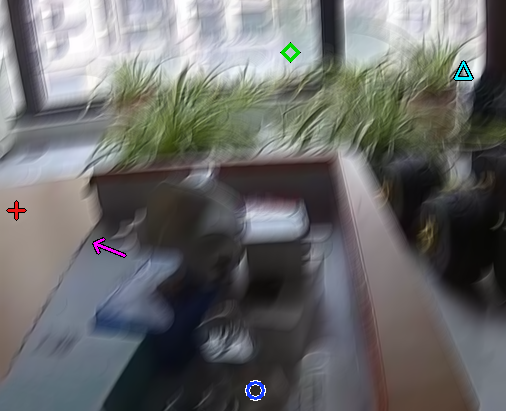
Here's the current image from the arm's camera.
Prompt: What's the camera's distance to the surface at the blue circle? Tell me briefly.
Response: Somewhere near 0.250 metres.

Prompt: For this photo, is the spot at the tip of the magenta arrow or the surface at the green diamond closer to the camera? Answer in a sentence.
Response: The spot at the tip of the magenta arrow sits closer.

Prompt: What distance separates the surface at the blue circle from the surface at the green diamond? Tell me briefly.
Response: 1.855 metres or so.

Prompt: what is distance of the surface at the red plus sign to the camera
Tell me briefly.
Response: Around 0.557 metres.

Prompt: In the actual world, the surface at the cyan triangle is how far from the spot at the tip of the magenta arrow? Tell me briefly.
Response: About 1.620 metres, straight-line.

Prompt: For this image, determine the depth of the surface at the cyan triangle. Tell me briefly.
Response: About 1.741 metres from the camera.

